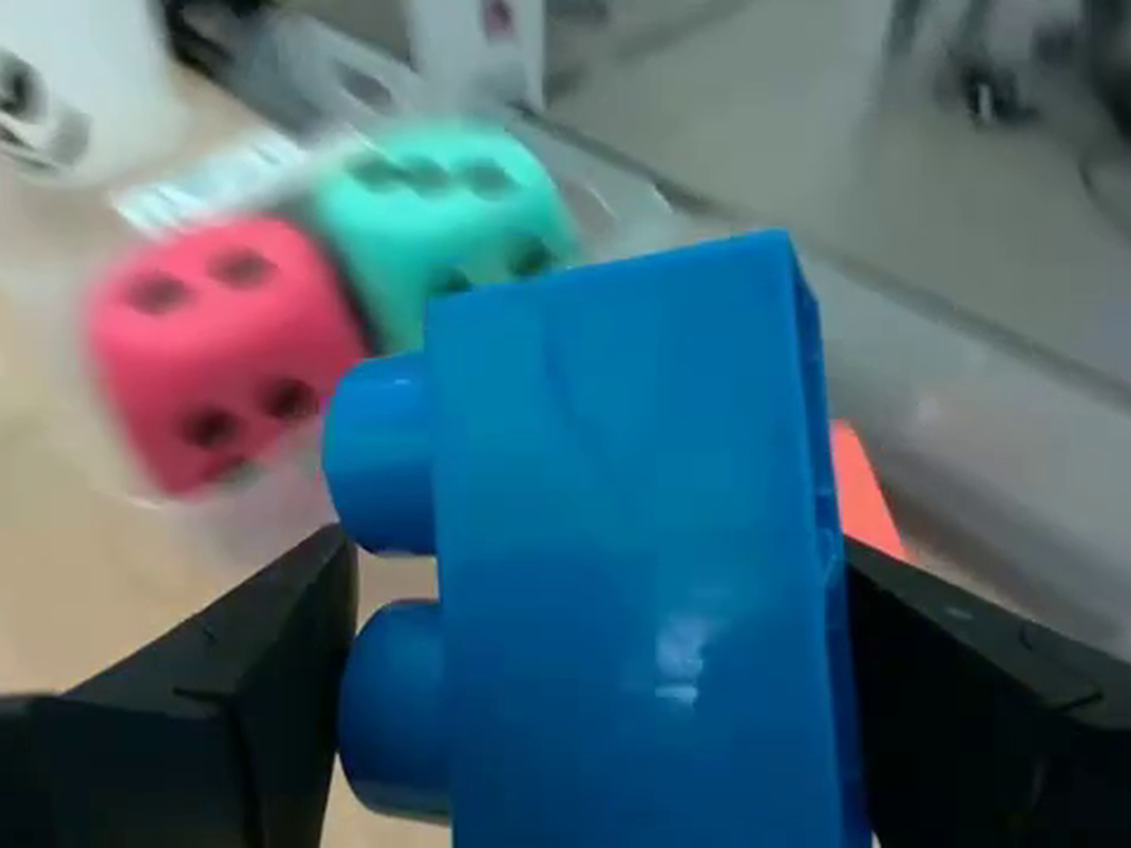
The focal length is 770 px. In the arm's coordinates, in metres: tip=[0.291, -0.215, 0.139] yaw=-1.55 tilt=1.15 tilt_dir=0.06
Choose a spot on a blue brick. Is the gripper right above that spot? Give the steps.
Blue brick: pixel (623, 542)
Going straight down, the gripper lands at: (582, 555)
Gap right in the picture: about 0.004 m
Gap up in the picture: about -0.016 m
Picture right, in the arm's axes = (cos(yaw), sin(yaw)) = (cos(-1.55), sin(-1.55)) = (0.021, -1.000)
Picture up, in the arm's axes = (-sin(yaw), cos(yaw)) = (1.000, 0.021)
Move = gap right * picture right + gap up * picture up = 0.004 * (0.021, -1.000) + (-0.016) * (1.000, 0.021) = (-0.016, -0.004) m
New position = tip + move = (0.291, -0.215) + (-0.016, -0.004) = (0.275, -0.219) m
Length of the move = sqrt((-0.016)^2 + (-0.004)^2) = 0.016 m
Lined up (within 0.02 m)? 0.016 < 0.02, so yes
